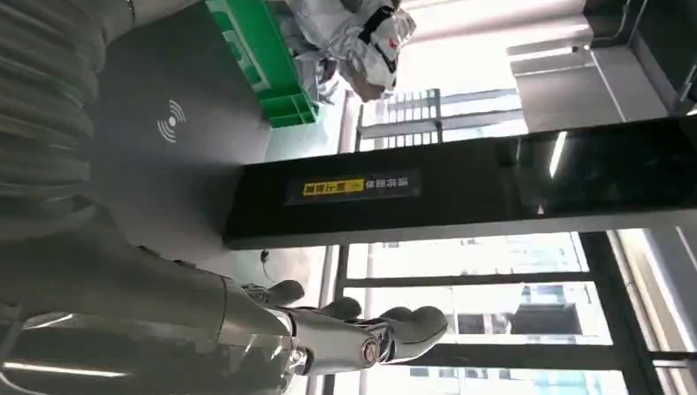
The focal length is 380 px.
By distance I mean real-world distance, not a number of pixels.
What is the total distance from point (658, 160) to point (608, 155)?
0.177 feet

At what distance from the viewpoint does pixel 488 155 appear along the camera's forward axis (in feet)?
1.766

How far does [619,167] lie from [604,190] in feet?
0.140

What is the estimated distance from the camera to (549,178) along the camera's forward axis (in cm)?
49.5

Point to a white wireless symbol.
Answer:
(171,121)

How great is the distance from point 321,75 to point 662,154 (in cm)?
51.9

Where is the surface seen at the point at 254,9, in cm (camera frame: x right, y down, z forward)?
(-15.4, -30.9, 62.9)

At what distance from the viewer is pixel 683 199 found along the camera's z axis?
43.5 cm

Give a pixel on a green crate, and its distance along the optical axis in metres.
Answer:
(267, 58), 0.700 metres

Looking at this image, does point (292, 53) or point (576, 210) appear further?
point (292, 53)

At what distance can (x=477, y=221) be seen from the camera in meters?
0.487

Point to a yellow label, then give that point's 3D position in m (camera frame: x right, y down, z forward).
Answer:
[333,187], at (-0.023, -0.015, 0.577)

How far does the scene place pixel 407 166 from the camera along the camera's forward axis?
0.563 metres

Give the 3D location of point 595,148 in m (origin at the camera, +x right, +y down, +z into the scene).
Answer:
(0.327, -0.066, 0.505)

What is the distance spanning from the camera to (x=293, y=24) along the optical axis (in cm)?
67.2

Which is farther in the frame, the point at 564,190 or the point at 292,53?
the point at 292,53

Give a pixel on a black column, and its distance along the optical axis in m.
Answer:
(502, 186), 0.505 m

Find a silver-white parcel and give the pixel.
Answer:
(360, 31)

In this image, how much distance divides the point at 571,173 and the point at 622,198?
0.063 m

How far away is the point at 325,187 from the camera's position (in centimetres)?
58.0

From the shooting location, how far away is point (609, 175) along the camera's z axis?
1.563 ft
